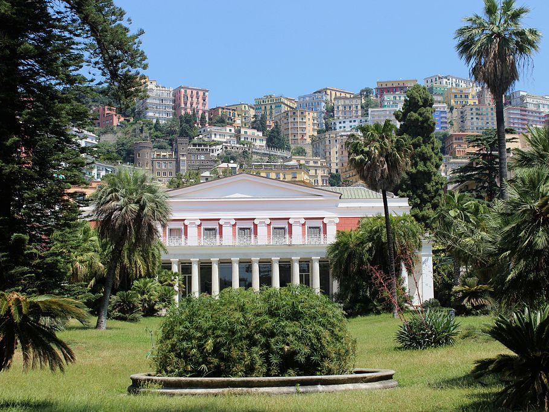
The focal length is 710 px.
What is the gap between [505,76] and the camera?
35.9m

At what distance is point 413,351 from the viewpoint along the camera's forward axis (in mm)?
24197

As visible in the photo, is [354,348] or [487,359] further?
[354,348]

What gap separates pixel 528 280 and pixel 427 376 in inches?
186

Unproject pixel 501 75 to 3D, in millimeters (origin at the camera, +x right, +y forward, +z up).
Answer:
(11475, 35861, 6604)

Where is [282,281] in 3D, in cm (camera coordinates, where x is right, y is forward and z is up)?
(67, 5644, -599)

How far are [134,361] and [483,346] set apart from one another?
11633 mm

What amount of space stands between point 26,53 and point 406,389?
48.8ft

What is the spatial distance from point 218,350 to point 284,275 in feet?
130

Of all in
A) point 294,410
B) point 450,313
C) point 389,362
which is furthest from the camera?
point 450,313

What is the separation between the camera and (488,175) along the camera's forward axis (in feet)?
196

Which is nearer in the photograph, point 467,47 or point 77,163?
point 77,163

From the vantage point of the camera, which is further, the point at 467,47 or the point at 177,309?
the point at 467,47

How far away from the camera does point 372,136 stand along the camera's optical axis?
3912 cm

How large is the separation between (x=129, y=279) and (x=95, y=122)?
19.3 m

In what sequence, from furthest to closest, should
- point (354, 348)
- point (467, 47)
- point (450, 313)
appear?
point (467, 47) → point (450, 313) → point (354, 348)

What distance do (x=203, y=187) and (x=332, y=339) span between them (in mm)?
38991

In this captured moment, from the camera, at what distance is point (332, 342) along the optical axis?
17076 millimetres

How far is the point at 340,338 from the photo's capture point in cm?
1734

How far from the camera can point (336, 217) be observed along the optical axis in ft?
182

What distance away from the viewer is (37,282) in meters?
23.0

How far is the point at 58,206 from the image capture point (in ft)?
76.6

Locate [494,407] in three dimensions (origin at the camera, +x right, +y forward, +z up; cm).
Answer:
(380, 1225, -347)
